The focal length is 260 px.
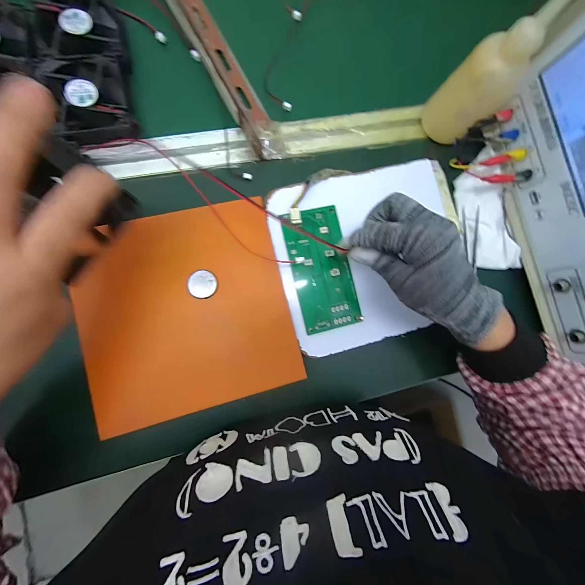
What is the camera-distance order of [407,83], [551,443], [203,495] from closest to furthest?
[203,495]
[551,443]
[407,83]

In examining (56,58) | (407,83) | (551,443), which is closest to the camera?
(551,443)

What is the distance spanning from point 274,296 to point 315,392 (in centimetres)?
11.7

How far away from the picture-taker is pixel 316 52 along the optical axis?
46.3 centimetres

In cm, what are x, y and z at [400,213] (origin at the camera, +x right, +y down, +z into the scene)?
(9.4, -6.8, 22.6)

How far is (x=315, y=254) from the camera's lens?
289mm

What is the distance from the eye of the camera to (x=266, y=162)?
12.26 inches

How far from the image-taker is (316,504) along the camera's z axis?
18.1 centimetres

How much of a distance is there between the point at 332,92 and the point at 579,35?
0.359 m

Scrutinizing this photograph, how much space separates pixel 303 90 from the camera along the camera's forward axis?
0.499 meters

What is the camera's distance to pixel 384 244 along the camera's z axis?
22.0 centimetres

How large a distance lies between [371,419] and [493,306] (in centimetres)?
14.3

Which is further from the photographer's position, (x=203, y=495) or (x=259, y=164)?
(x=259, y=164)

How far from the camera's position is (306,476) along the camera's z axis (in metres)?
0.191

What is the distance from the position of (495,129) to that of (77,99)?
47.2 cm

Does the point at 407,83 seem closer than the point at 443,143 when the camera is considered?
No

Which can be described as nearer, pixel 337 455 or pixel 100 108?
pixel 337 455

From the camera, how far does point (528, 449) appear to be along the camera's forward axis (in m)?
0.253

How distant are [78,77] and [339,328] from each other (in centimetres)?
37.8

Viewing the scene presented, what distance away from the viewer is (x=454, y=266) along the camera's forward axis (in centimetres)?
20.3

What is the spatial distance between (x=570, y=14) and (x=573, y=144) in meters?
0.111

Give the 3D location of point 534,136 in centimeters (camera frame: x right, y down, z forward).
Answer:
(26.8, -17.3, 29.1)

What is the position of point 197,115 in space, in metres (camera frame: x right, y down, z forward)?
(-0.131, -0.244, 0.363)
